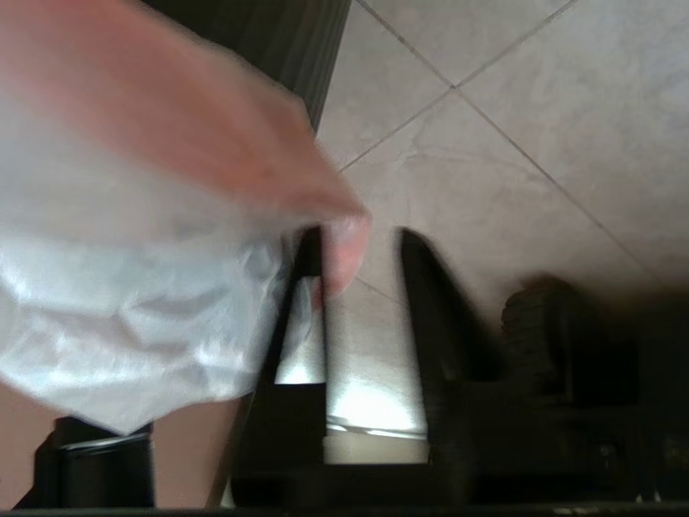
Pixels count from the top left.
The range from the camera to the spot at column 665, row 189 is 37.7 centimetres.
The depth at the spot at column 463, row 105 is 34.5 centimetres.
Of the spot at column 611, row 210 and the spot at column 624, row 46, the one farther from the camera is the spot at column 611, row 210.
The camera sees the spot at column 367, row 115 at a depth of 38.2 centimetres.
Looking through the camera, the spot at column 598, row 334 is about 52.4 centimetres away.
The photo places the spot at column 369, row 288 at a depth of 61.8 centimetres.
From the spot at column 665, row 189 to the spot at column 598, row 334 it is 20.5 centimetres.
